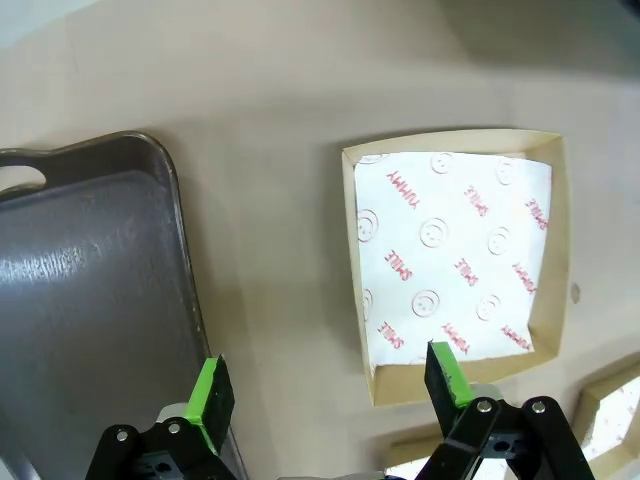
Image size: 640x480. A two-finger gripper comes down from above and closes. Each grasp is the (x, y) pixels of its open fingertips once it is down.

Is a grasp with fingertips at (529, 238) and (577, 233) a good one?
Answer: Yes

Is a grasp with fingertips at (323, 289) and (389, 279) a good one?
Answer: Yes

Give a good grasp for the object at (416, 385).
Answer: [[530, 259], [574, 250]]

